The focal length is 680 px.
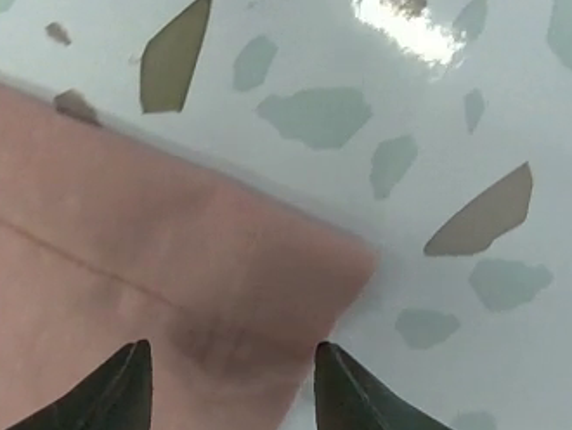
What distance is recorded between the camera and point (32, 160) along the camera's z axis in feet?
0.479

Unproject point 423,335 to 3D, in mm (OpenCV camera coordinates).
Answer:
(33, 29, 163)

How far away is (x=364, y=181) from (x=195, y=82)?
0.041 m

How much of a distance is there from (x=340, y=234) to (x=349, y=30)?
0.043 m

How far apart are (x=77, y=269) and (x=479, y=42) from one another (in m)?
0.099

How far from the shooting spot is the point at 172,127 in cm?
14.5

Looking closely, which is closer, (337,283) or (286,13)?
(286,13)

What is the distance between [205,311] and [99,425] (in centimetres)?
6.8

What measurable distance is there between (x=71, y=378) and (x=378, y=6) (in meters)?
0.112

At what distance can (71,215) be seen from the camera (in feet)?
0.495

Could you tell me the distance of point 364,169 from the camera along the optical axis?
14.9cm

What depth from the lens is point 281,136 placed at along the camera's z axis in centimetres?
14.6

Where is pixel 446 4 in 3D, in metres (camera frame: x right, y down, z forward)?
(0.031, -0.040, 0.138)

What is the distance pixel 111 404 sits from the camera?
0.334 ft

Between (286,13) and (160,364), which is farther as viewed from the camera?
(160,364)

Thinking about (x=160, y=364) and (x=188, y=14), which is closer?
(x=188, y=14)

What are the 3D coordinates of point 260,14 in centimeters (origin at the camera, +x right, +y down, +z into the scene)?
(-0.5, -3.9, 13.8)

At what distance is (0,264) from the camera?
0.507 feet

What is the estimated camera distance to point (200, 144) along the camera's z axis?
0.146 meters

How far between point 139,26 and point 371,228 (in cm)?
6.5

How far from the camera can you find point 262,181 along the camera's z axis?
149 millimetres
